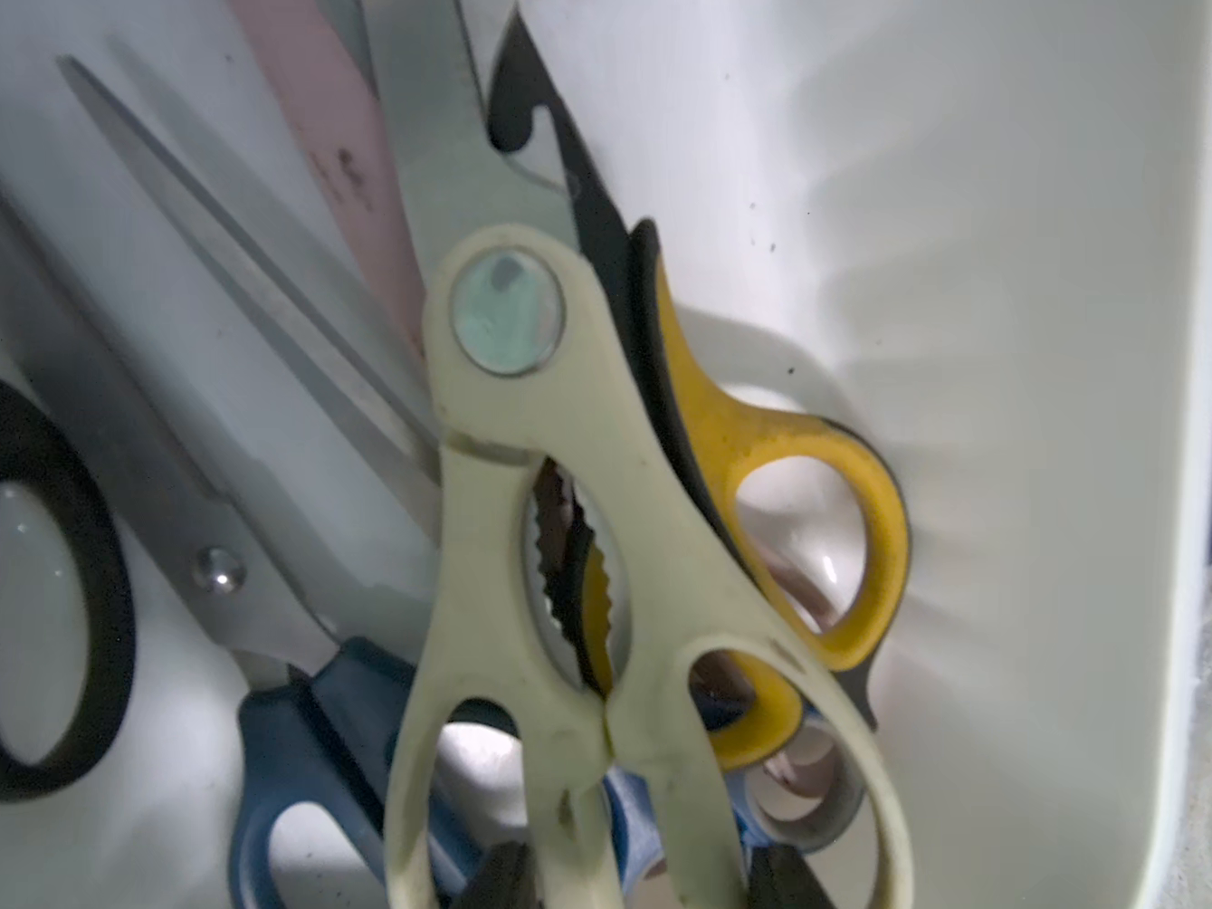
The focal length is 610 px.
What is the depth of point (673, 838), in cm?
8.8
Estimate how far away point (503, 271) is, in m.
0.078
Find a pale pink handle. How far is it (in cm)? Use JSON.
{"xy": [338, 146], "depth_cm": 9.0}
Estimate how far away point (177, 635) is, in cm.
10.0
